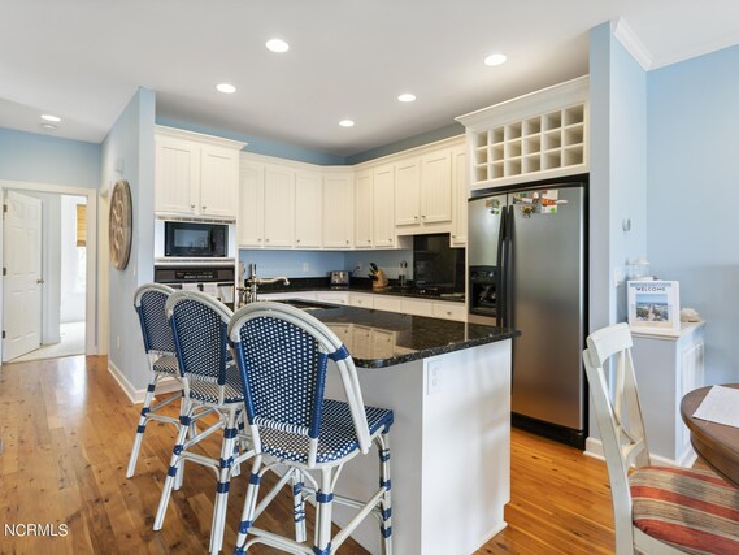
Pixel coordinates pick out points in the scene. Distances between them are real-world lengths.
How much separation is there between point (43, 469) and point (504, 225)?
339cm

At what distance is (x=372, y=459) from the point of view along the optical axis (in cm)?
177

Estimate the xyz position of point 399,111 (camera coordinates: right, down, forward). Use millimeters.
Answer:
(293, -1626, 4126)

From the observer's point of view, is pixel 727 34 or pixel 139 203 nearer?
pixel 727 34

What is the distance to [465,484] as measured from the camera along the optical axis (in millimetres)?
1752

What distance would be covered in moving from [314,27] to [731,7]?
7.89 ft

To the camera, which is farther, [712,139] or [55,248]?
[55,248]

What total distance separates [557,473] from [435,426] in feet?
4.44

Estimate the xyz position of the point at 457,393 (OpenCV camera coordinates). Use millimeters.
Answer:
(358, 468, 1708)

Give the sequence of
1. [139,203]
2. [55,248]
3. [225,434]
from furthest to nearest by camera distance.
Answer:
[55,248]
[139,203]
[225,434]

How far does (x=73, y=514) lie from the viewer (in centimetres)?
205

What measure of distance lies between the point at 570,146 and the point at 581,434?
77.3 inches

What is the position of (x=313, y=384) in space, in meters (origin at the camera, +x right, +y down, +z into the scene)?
(-0.16, 0.31, 1.21)

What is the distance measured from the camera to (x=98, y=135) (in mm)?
4929

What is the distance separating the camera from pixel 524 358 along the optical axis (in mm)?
3074

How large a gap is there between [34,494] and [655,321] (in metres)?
3.63

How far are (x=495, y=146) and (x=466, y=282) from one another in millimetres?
1143

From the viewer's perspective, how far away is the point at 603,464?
2592 millimetres

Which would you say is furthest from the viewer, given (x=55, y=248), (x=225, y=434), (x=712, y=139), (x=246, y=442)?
(x=55, y=248)

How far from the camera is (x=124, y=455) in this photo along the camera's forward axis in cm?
268

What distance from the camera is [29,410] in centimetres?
349

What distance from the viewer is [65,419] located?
10.8 feet
